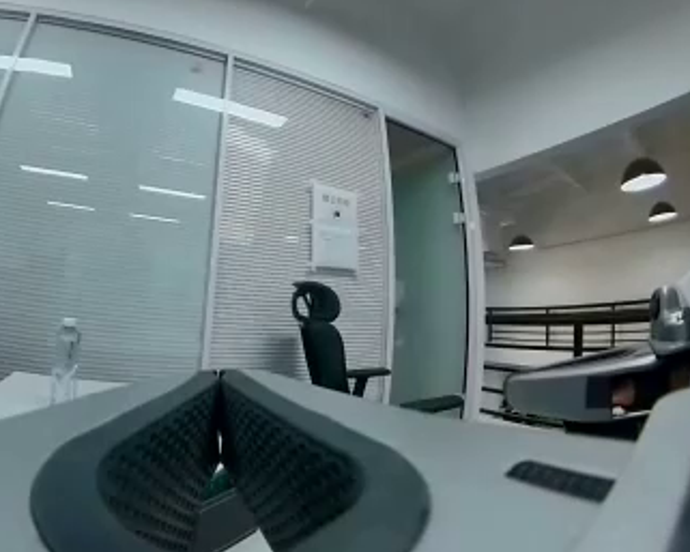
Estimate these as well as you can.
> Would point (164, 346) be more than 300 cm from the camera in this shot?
no
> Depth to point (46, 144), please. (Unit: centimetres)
roughly 87 cm
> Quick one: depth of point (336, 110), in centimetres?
roughly 190 cm
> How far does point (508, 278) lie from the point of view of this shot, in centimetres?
roughly 455 cm
